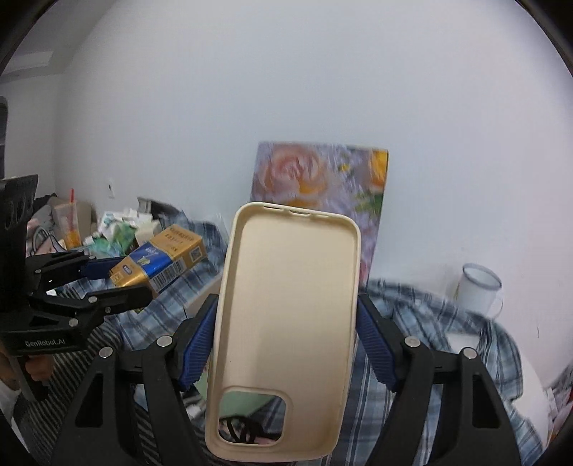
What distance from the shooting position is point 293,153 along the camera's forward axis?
0.464 metres

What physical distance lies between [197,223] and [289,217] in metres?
0.486

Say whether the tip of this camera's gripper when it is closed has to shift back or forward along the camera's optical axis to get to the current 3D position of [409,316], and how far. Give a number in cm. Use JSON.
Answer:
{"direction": "forward", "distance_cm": 17.9}

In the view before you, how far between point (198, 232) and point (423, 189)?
54.5 cm

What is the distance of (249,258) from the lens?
0.114 meters

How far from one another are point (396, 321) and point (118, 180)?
45.41 inches

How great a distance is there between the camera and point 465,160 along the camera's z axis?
13.35 inches

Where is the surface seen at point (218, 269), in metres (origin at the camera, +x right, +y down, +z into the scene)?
(-0.146, 0.065, 0.460)

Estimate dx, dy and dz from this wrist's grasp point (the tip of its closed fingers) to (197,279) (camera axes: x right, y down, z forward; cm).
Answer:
(-18.3, 4.5, 29.7)

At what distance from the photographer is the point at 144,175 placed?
0.699m

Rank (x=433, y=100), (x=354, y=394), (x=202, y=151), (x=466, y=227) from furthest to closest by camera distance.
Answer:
1. (x=202, y=151)
2. (x=466, y=227)
3. (x=433, y=100)
4. (x=354, y=394)

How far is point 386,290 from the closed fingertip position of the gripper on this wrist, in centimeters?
32.9

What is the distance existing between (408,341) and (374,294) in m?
0.351

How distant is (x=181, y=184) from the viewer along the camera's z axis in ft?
2.088

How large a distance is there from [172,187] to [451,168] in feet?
2.611

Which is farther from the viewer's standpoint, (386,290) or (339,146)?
(339,146)

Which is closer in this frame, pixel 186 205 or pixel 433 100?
pixel 433 100

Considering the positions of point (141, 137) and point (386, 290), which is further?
point (141, 137)

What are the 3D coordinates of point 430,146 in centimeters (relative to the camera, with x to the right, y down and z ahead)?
(30.9, -19.9, 36.6)

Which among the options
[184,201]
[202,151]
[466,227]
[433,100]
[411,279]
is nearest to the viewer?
[433,100]

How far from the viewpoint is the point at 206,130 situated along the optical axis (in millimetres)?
548

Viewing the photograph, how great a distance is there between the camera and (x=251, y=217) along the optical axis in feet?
0.405

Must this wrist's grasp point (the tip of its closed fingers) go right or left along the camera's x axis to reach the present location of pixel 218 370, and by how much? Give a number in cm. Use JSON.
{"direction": "left", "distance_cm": 3.4}

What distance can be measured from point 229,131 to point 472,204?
0.631 meters

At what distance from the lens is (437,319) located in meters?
0.288

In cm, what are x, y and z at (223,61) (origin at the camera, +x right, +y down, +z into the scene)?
(-18.0, -51.8, 46.4)

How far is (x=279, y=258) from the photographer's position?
115mm
